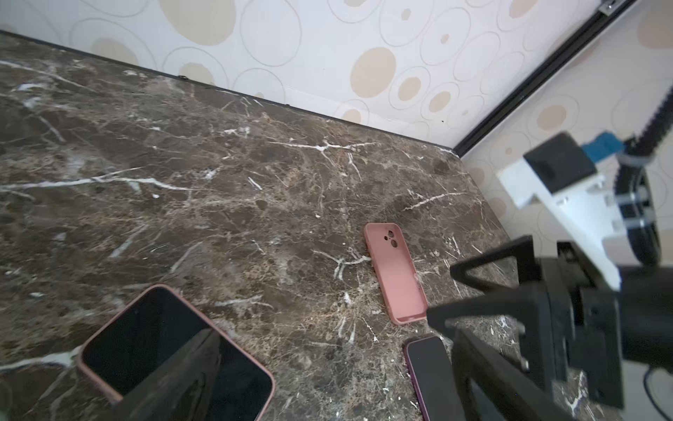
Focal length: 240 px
The camera is separated from point (437, 81) by 57.5 cm.
From the camera's viewpoint, the closer of point (347, 48) and point (514, 49) is point (347, 48).
The distance between the lens and point (304, 345) is 26.4 cm.
Depth-wise, of point (245, 41) and point (294, 282), the nearer is point (294, 282).
From the viewpoint of this photo, point (320, 270) is 32.1 cm away.
